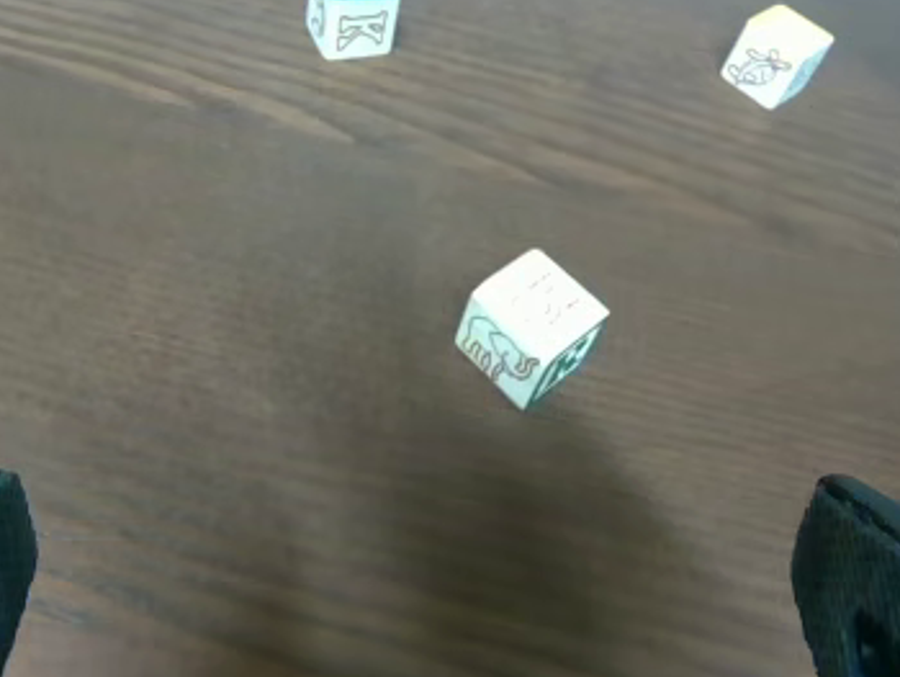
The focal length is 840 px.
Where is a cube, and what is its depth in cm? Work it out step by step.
Position in the image: (531, 328)
Endpoints: (485, 371), (574, 282)
Apparent size = sqrt((574 - 485)^2 + (371 - 282)^2) = 126 px
Actual size: about 3.7 cm
Depth = focal length * actual size / apparent size = 840 * 3.7 / 126 = 24.7 cm
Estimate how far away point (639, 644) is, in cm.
21.2
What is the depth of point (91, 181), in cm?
28.2
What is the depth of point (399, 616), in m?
0.207
